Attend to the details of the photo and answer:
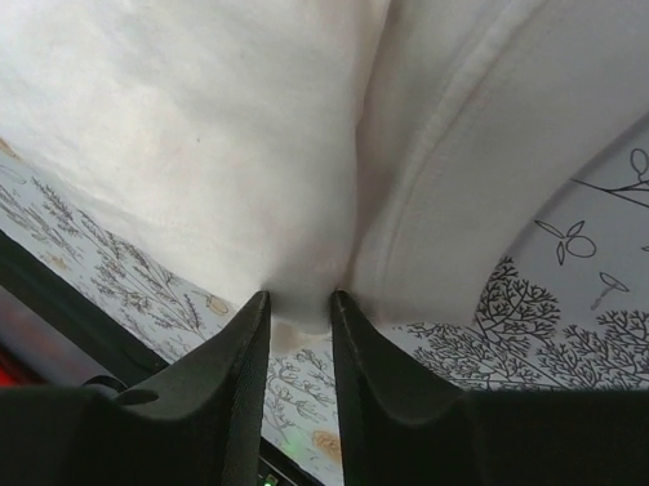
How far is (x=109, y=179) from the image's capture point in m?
0.144

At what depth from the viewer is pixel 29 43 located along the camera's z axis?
0.402ft

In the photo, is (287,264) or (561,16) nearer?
(561,16)

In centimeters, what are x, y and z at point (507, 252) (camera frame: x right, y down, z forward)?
(4.1, 0.2, 11.6)

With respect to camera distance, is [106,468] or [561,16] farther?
[561,16]

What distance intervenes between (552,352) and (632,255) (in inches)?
1.55

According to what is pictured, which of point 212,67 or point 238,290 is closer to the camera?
point 212,67

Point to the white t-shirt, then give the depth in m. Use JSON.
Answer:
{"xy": [280, 90], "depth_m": 0.100}

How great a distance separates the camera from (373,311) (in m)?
0.148

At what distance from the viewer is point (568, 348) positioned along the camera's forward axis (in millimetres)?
127

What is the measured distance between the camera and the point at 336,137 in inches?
4.07

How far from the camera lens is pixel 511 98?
0.091 meters

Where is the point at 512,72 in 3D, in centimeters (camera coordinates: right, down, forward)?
(3.3, -3.0, 8.8)

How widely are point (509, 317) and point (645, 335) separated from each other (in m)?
0.029

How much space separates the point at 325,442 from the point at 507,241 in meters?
0.182

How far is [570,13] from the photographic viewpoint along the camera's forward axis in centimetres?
7.8

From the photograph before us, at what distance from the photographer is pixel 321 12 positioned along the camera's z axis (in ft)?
0.271

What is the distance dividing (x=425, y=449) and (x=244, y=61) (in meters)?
0.079
